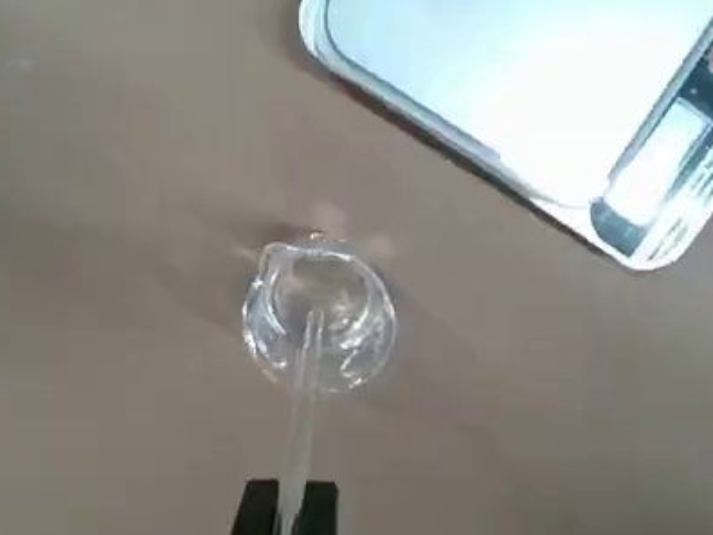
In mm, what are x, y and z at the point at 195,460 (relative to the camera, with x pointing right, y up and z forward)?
(-83, -99, 352)

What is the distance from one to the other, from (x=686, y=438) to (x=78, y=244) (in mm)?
321

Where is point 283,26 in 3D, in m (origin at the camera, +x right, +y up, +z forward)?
(-0.033, 0.108, 0.317)

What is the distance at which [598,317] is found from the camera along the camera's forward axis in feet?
1.141

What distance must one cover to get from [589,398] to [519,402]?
3.6cm

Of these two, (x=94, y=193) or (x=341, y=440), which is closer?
(x=94, y=193)

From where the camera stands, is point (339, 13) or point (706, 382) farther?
point (706, 382)

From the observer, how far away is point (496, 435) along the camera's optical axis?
356 millimetres

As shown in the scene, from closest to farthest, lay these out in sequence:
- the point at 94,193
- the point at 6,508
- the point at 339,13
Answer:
the point at 339,13 < the point at 94,193 < the point at 6,508

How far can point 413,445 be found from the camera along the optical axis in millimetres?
355

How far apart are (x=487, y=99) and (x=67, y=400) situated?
246 millimetres

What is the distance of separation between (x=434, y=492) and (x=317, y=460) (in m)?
0.063

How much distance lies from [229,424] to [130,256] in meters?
0.097

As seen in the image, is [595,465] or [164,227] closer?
[164,227]

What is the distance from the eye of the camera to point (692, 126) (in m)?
0.313

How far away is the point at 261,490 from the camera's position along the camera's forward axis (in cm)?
14.1

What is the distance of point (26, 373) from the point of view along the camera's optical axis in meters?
0.339

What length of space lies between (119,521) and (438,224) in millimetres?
225

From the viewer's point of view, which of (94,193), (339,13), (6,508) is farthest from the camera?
(6,508)

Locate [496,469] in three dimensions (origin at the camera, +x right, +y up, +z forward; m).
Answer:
(0.072, -0.104, 0.359)

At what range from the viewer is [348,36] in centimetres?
28.7

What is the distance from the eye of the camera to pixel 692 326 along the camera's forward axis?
1.151ft

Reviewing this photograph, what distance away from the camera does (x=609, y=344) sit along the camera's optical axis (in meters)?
0.350
